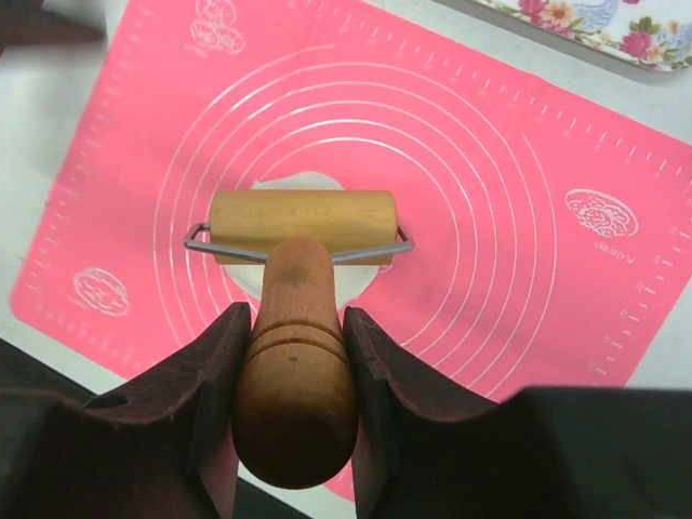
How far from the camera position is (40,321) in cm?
32.5

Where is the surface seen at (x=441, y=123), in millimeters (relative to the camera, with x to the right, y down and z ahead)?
(59, -85, 300)

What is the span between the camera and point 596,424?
1.33 inches

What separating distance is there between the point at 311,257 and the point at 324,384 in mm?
75

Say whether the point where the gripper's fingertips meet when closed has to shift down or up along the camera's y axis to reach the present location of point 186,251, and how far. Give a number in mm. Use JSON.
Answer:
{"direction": "up", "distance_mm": 24}

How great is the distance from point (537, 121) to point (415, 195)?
0.085 metres

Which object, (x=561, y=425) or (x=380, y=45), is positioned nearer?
(x=561, y=425)

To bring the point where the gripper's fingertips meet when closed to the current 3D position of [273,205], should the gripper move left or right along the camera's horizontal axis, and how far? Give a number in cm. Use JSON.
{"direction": "left", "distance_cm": 2.2}

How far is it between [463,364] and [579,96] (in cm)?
18.0

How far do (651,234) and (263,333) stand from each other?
0.275m

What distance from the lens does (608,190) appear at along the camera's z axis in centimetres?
29.9

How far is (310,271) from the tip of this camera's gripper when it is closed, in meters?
0.017

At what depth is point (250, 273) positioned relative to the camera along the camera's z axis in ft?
1.018

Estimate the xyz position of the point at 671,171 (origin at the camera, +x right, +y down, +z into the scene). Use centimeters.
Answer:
(19.4, -5.3, 29.6)

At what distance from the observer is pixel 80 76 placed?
12.16 inches

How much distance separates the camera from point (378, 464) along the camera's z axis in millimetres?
83

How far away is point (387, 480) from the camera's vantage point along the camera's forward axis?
0.077m

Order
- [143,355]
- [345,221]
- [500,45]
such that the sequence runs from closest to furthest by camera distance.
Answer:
[345,221]
[500,45]
[143,355]

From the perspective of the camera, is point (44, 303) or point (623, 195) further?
point (44, 303)

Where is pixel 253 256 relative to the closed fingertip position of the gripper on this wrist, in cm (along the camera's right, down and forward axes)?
(-3.1, -1.9, 8.7)

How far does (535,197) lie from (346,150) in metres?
0.121

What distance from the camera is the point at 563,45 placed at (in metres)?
0.293

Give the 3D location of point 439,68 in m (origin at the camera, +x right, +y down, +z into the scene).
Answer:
(0.058, -0.119, 0.297)

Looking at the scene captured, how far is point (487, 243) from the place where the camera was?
12.00 inches

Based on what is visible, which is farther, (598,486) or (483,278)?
(483,278)

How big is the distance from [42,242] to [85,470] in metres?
0.340

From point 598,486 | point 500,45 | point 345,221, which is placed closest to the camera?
point 598,486
